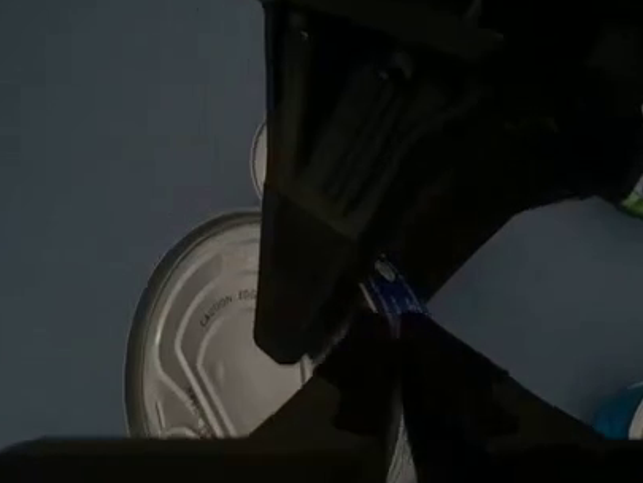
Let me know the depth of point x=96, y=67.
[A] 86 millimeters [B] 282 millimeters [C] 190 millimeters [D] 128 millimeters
[B] 282 millimeters

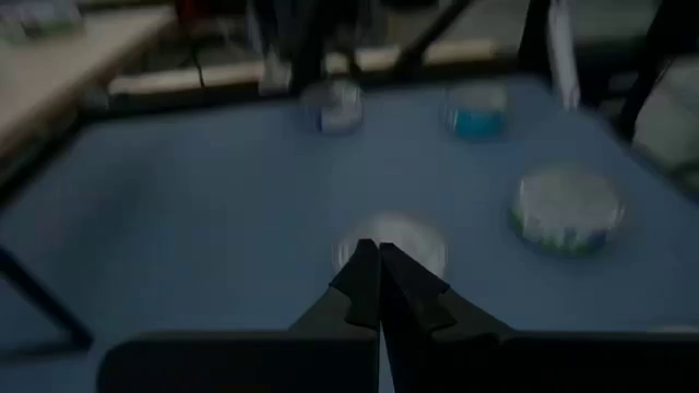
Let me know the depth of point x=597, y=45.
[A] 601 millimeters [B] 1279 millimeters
[A] 601 millimeters

